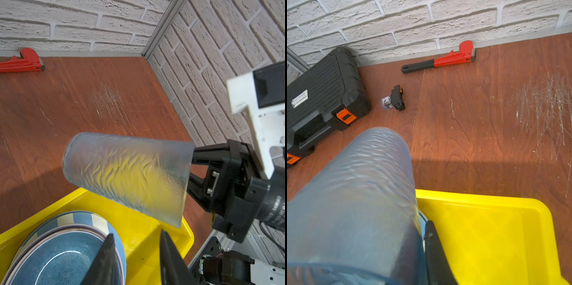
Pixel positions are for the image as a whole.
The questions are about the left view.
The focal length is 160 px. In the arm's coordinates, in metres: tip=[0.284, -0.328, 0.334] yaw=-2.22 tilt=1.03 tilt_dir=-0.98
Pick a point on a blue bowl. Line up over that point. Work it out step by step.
Blue bowl: at (62, 261)
Spot straight below the gripper: (77, 240)
Offset right in the picture ≈ -0.012 m
Offset up in the picture ≈ -0.028 m
Picture right, in the arm's axes = (cos(yaw), sin(yaw)) = (cos(-2.22), sin(-2.22)) = (-0.605, -0.797)
Picture up, in the arm's axes = (-sin(yaw), cos(yaw)) = (0.797, -0.605)
Move = offset right * picture right + offset up * picture up = -0.012 * (-0.605, -0.797) + (-0.028) * (0.797, -0.605) = (-0.015, 0.027) m
Target = tip + move = (0.284, -0.328) + (-0.015, 0.027) = (0.269, -0.301) m
Distance to move = sqrt((-0.015)^2 + 0.027^2) = 0.031 m
Lined up already (within 0.02 m)? 0.031 >= 0.02, so no
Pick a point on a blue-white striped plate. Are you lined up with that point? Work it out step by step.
Blue-white striped plate: at (77, 216)
Spot straight below the gripper: (77, 240)
Offset right in the picture ≈ 0.008 m
Offset up in the picture ≈ 0.040 m
Picture right, in the arm's axes = (cos(yaw), sin(yaw)) = (cos(-2.22), sin(-2.22)) = (-0.605, -0.797)
Picture up, in the arm's axes = (-sin(yaw), cos(yaw)) = (0.797, -0.605)
Move = offset right * picture right + offset up * picture up = 0.008 * (-0.605, -0.797) + 0.040 * (0.797, -0.605) = (0.027, -0.031) m
Target = tip + move = (0.284, -0.328) + (0.027, -0.031) = (0.311, -0.359) m
Distance to move = sqrt(0.027^2 + (-0.031)^2) = 0.041 m
Lined up (within 0.02 m)? 0.041 >= 0.02, so no
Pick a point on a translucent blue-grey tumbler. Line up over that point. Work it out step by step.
Translucent blue-grey tumbler: at (129, 177)
Spot straight below the gripper: (77, 240)
Offset right in the picture ≈ 0.013 m
Offset up in the picture ≈ 0.050 m
Picture right, in the arm's axes = (cos(yaw), sin(yaw)) = (cos(-2.22), sin(-2.22)) = (-0.605, -0.797)
Picture up, in the arm's axes = (-sin(yaw), cos(yaw)) = (0.797, -0.605)
Move = offset right * picture right + offset up * picture up = 0.013 * (-0.605, -0.797) + 0.050 * (0.797, -0.605) = (0.032, -0.041) m
Target = tip + move = (0.284, -0.328) + (0.032, -0.041) = (0.316, -0.369) m
Distance to move = sqrt(0.032^2 + (-0.041)^2) = 0.052 m
Lined up already (within 0.02 m)? 0.052 >= 0.02, so no
